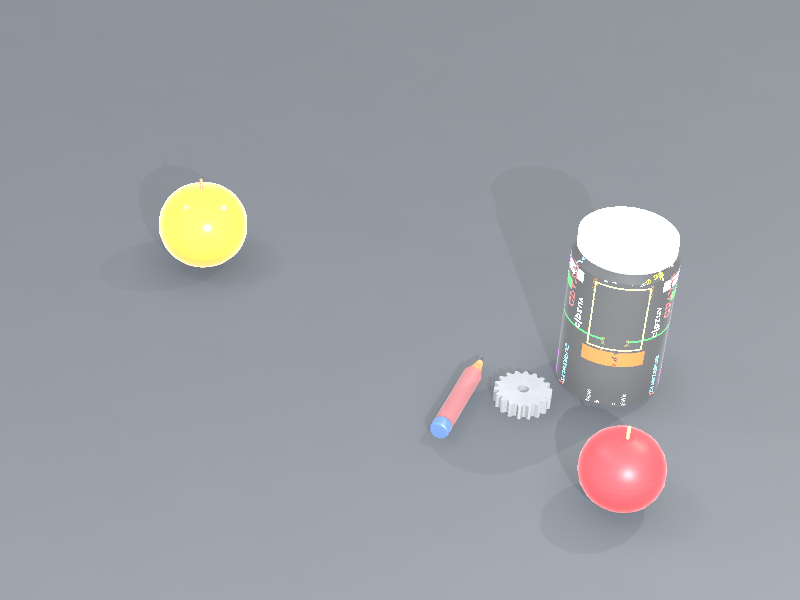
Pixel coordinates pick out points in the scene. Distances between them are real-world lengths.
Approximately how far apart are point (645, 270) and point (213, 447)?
0.340 m

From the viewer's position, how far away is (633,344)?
1016 millimetres

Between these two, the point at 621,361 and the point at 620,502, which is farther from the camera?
the point at 621,361

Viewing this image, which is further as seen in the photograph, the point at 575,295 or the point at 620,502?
the point at 575,295

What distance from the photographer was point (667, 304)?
1.012 m

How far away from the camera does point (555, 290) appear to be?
1.186 meters

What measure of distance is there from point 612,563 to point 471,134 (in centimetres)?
60.8

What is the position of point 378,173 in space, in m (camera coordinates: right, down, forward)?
(-0.021, -0.124, 1.341)

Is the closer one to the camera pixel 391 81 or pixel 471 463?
pixel 471 463

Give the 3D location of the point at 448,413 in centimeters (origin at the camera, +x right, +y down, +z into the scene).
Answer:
(3.6, 8.5, 102.1)

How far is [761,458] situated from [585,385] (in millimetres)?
141

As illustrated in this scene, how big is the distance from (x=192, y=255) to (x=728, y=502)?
1.597ft

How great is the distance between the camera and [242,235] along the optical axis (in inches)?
46.32

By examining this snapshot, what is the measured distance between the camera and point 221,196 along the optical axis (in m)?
1.164

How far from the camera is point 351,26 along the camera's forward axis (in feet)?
5.332

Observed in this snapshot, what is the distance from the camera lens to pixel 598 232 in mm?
1003

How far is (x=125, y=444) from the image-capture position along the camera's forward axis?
1.001 metres
